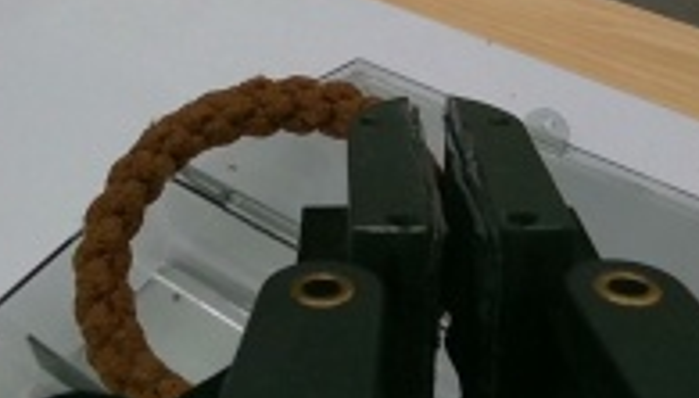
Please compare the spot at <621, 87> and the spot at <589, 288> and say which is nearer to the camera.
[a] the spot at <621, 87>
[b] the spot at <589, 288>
b
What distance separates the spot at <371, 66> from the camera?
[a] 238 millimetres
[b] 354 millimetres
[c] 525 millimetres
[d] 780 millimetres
b
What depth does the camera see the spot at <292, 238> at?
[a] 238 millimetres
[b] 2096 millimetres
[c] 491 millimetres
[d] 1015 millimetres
a
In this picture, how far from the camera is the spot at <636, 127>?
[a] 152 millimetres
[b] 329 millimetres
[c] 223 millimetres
b
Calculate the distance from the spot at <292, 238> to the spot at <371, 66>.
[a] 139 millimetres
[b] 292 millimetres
a
